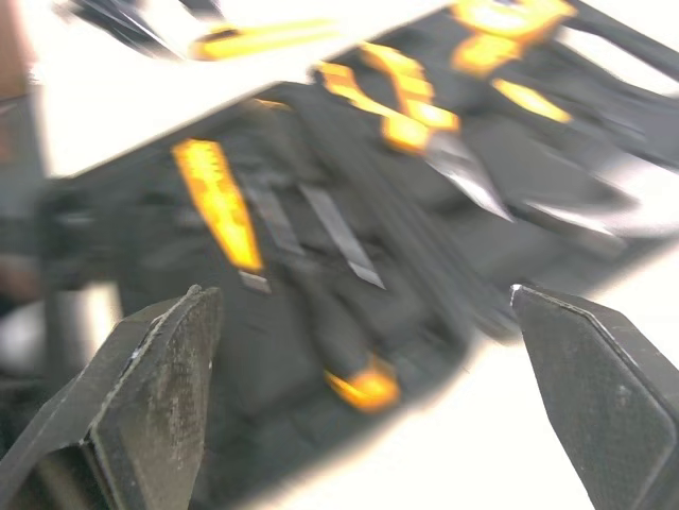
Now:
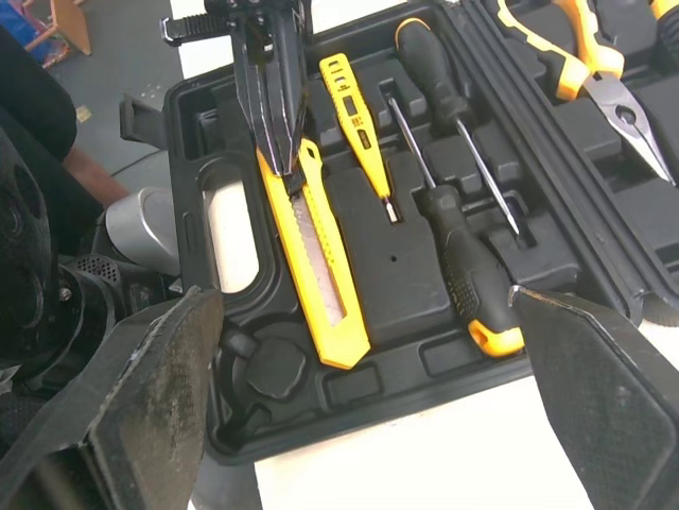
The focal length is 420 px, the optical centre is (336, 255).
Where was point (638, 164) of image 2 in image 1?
[473, 204]
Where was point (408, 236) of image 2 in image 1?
[277, 306]
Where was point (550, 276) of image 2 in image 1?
[408, 322]
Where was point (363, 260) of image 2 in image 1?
[234, 337]
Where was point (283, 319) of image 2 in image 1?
hidden
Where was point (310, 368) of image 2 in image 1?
hidden
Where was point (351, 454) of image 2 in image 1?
out of view
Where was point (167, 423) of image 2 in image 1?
on the gripper
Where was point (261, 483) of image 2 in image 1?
out of view
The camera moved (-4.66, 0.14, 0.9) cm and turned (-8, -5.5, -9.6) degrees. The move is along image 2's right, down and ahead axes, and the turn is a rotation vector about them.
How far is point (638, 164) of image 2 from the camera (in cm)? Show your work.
In image 1: (473, 204)
Lens distortion: small
Without the rotation = (473, 204) rotated by (8, 5.5, 9.6) degrees = (535, 169)
Parallax in x = 535 - 638 = -103 px
Pixels from centre = 535 - 336 = 199 px
Depth = (focal length * move right - pixels from centre * move ahead) / parallax = (420 * (-4.66) - 199 * 0.9) / (-103) = (-1957.2 - 179.1) / (-103) = -2136.3 / (-103) = 20.7 cm
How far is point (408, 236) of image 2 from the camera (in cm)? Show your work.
In image 1: (277, 306)
Lens distortion: small
Without the rotation = (277, 306) rotated by (8, 5.5, 9.6) degrees = (315, 240)
Parallax in x = 315 - 408 = -93 px
Pixels from centre = 315 - 336 = -21 px
Depth = (focal length * move right - pixels from centre * move ahead) / parallax = (420 * (-4.66) - (-21) * 0.9) / (-93) = (-1957.2 - (-18.9)) / (-93) = -1938.3 / (-93) = 20.8 cm
